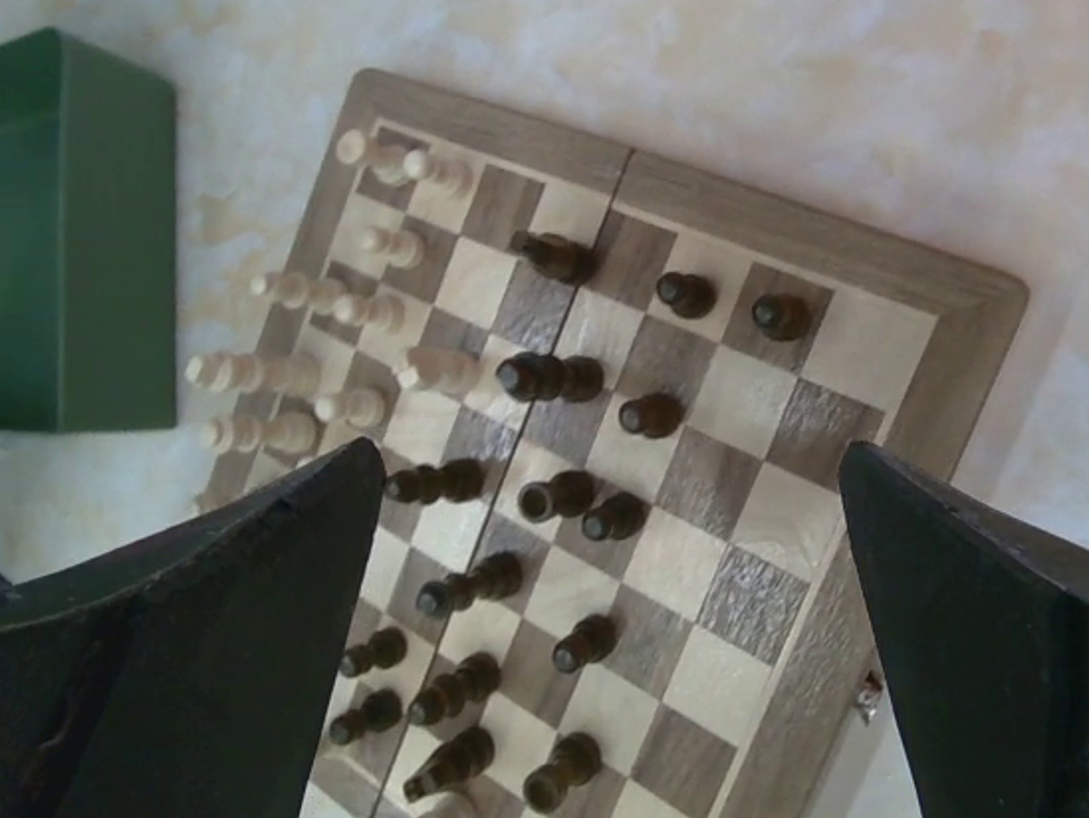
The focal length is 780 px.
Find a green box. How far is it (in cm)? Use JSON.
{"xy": [86, 122], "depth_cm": 36.9}
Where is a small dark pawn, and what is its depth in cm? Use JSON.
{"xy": [461, 687], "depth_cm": 27.2}
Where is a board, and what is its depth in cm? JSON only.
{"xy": [717, 709], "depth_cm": 26.2}
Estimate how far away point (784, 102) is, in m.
0.29
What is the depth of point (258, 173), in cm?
39.2
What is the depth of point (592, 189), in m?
0.29
